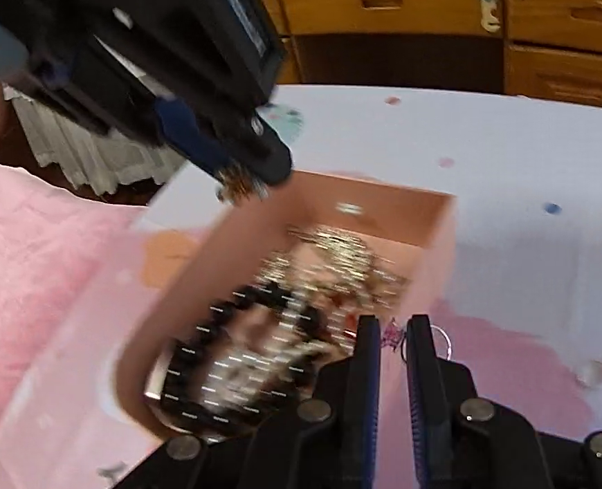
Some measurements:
1. checking depth order, the point at 333,353 or the point at 74,335 nearer the camera?
point at 333,353
2. Work out how far the point at 338,183 is from the camera's viewpoint. Give it in centimetres.
25.3
3. How far away does the point at 528,471 sit from the point where this was shot, in centimetres?
5.4
